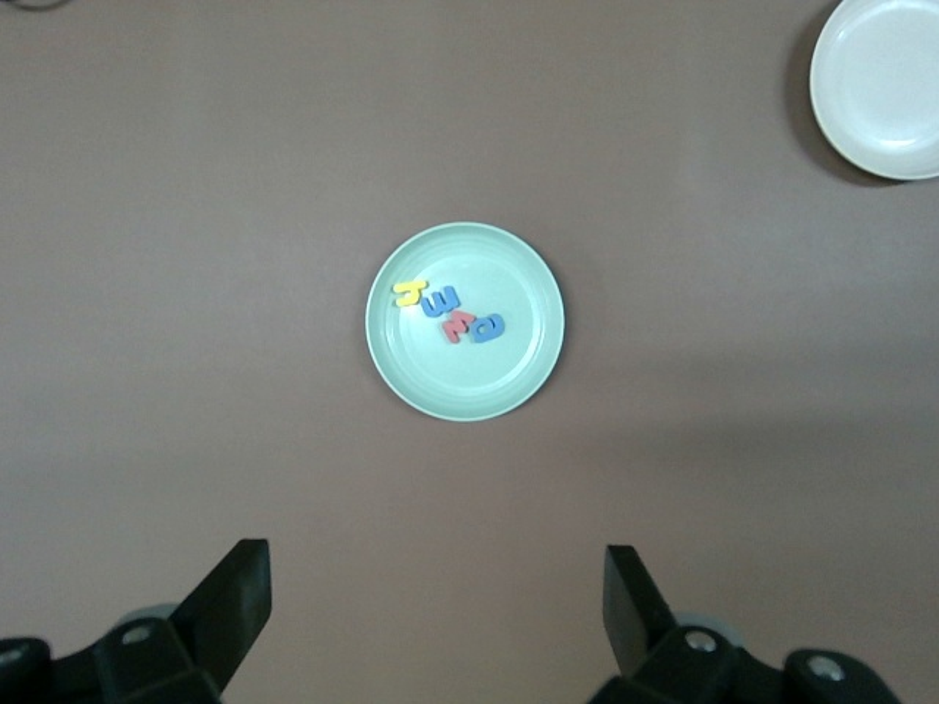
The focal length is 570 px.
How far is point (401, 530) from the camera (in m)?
0.62
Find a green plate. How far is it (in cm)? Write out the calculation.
Location: (514, 280)
Endpoints: (364, 321), (564, 321)
Span in pixels = 564 - 364 = 200 px
True span ~ 20.1 cm
Distance = focal length * true span / span in pixels = 570 * 20.1 / 200 = 57.3 cm
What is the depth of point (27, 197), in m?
0.60
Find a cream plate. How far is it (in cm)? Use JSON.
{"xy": [881, 81], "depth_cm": 55.7}
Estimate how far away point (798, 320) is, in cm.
58.3
